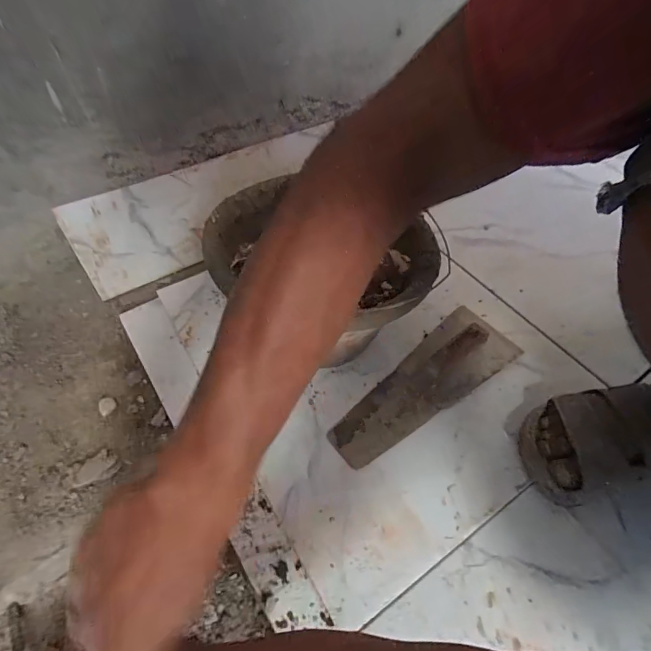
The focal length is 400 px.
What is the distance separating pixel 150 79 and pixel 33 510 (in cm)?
55.6

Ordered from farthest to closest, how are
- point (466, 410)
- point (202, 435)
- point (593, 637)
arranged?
point (466, 410), point (593, 637), point (202, 435)

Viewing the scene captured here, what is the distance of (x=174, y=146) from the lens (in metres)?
0.621

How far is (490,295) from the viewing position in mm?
632

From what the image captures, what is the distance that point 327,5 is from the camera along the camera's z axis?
68.8 cm

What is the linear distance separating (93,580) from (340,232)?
0.761 ft

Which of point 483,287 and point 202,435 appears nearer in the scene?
point 202,435

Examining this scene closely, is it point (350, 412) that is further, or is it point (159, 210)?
point (159, 210)

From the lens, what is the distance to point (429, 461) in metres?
0.462

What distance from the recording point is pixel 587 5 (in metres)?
0.188

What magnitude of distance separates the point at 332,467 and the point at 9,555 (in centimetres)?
34.3

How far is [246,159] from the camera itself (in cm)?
69.3

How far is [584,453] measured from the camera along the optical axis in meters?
0.446

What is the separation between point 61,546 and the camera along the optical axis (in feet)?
1.380

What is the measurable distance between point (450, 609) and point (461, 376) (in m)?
0.253

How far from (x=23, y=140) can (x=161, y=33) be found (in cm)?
22.0

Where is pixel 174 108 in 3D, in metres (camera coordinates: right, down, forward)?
(-0.222, -0.320, 0.590)

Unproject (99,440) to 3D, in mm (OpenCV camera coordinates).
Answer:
(-284, 144, 501)

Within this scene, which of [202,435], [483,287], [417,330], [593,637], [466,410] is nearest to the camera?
[202,435]

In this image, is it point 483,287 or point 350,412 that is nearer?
point 350,412

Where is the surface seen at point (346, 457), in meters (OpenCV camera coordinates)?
(0.024, 0.150, 0.455)

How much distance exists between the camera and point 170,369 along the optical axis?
1.760 ft

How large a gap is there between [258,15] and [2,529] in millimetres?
738
